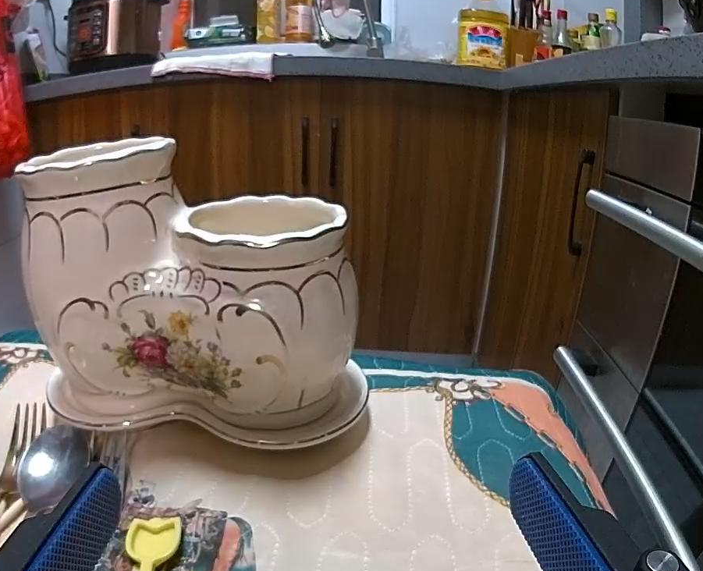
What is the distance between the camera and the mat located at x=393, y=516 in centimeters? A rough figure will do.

20 centimeters

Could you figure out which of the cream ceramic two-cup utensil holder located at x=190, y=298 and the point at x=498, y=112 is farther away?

the point at x=498, y=112

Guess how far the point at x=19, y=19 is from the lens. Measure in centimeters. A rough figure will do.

77 centimeters

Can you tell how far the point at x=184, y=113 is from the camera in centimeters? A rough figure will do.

100 centimeters

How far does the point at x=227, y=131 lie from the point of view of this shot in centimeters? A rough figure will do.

102 centimeters

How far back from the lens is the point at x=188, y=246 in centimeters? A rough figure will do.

20 centimeters

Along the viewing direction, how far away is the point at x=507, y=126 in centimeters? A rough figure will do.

99 centimeters

